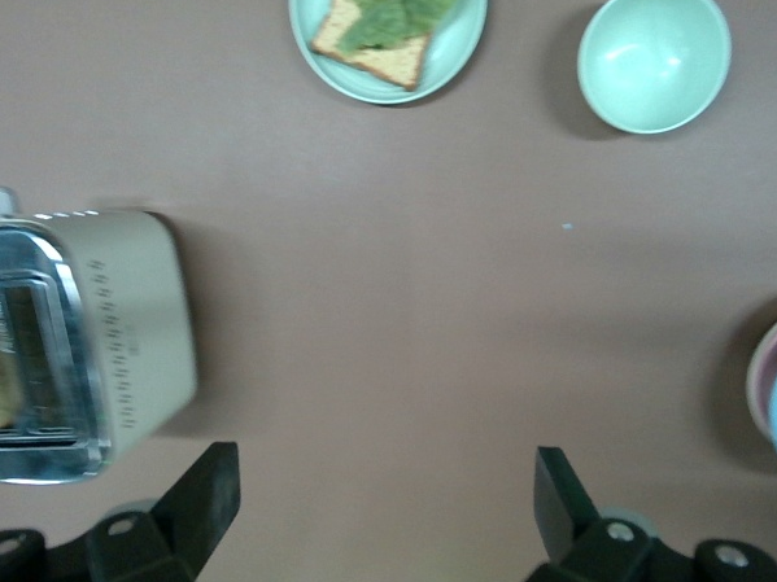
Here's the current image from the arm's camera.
Give the horizontal offset in the image from the fingertips to the toaster at (99, 336).
=> 28.3 cm to the left
Along the viewing direction, how far away is the toaster at (99, 336)?
=> 45.6 cm
